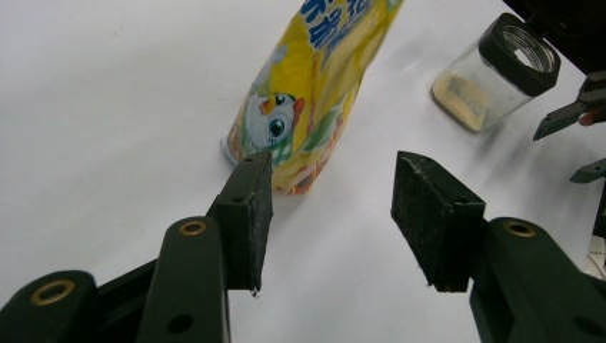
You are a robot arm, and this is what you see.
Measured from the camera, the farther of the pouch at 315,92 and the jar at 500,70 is the jar.
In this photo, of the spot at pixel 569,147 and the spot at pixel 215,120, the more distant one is the spot at pixel 569,147.
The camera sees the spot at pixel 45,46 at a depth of 20.7 centimetres.
